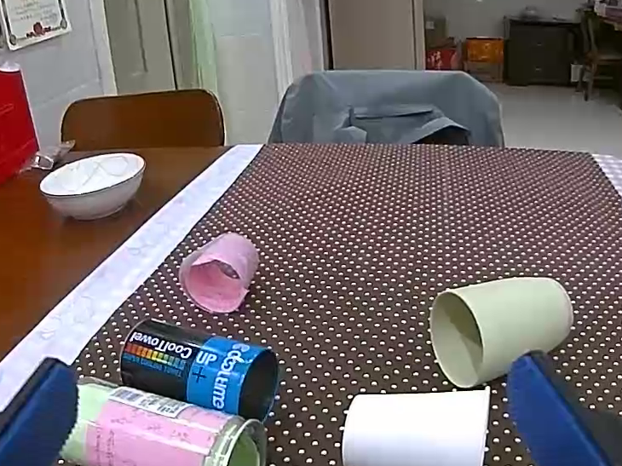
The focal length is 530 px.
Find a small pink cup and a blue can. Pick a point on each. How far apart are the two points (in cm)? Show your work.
Small pink cup: at (220, 273), depth: about 47.6 cm
Blue can: at (200, 369), depth: about 32.9 cm
Gap in the image plane: about 4.6 cm
Depth gap = 47.6 - 32.9 = 14.7 cm
Total distance = sqrt(gap in the image plane^2 + depth gap^2) = sqrt(4.6^2 + 14.7^2) = 15.4 cm
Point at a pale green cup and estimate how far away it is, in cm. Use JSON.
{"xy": [498, 329], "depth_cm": 33.4}
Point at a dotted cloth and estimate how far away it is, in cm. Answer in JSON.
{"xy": [413, 222], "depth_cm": 62.7}
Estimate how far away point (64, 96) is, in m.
1.43
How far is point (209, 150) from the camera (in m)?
0.97
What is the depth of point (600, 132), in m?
3.01
